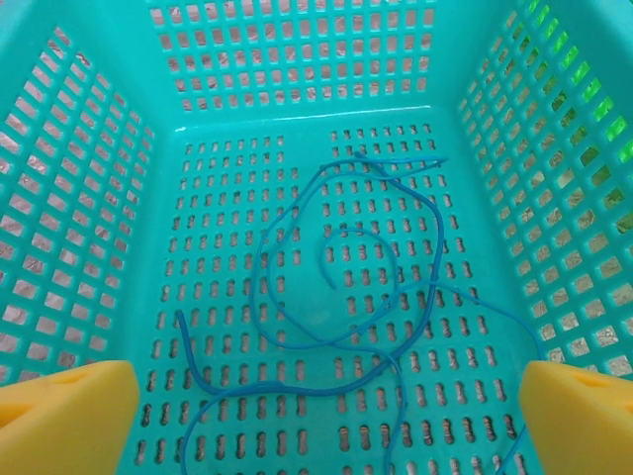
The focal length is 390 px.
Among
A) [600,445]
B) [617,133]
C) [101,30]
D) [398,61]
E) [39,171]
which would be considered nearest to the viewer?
[600,445]

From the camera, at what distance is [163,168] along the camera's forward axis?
0.831ft

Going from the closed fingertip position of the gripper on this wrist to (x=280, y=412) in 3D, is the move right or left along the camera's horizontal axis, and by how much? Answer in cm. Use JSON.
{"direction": "left", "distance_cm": 2.0}

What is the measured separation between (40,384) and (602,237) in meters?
0.18

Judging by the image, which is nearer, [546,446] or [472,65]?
[546,446]

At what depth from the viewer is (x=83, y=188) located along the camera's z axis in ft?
0.62

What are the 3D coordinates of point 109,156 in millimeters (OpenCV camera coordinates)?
(-117, -45, 212)

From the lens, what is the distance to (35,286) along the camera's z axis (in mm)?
156

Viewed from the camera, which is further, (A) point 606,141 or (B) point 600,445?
(A) point 606,141

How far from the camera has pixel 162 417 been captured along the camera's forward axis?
0.18 metres

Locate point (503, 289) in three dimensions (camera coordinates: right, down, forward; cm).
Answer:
(9.2, 2.6, 19.4)

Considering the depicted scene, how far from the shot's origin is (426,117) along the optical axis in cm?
26.0

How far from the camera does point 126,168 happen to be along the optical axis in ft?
0.73

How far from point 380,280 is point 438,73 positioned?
0.14 metres

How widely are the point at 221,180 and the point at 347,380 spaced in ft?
0.47

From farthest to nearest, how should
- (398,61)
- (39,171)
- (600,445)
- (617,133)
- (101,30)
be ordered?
1. (398,61)
2. (101,30)
3. (39,171)
4. (617,133)
5. (600,445)

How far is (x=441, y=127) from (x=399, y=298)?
0.408 feet

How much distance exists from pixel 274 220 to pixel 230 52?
0.11 metres

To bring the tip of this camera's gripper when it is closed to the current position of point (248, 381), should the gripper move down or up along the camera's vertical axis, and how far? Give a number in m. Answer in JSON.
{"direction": "down", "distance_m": 0.032}

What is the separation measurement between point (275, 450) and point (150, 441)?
0.06m

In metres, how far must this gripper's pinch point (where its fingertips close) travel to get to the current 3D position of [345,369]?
0.09

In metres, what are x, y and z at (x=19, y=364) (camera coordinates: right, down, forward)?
(-0.112, 0.047, 0.142)

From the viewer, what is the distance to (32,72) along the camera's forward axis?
17.0 centimetres

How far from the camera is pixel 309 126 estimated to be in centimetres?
26.6

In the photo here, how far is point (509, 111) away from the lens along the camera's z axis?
0.653 feet

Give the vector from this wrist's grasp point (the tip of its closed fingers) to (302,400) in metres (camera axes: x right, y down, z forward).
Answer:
(-0.010, 0.039, 0.085)
